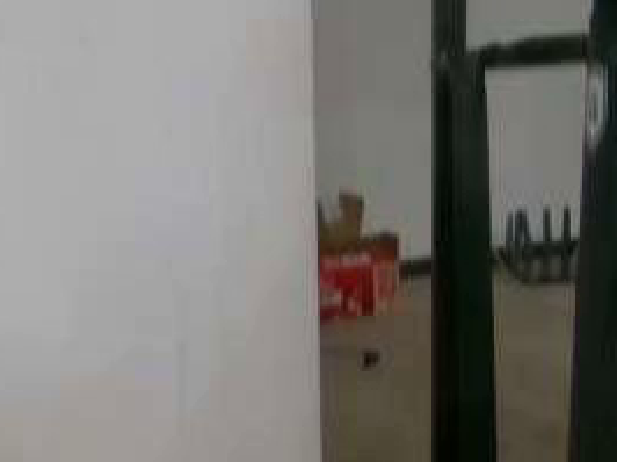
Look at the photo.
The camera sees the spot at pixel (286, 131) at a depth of 60.9 cm.
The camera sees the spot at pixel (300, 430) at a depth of 63.4 cm.
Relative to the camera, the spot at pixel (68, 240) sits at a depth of 54.7 cm.
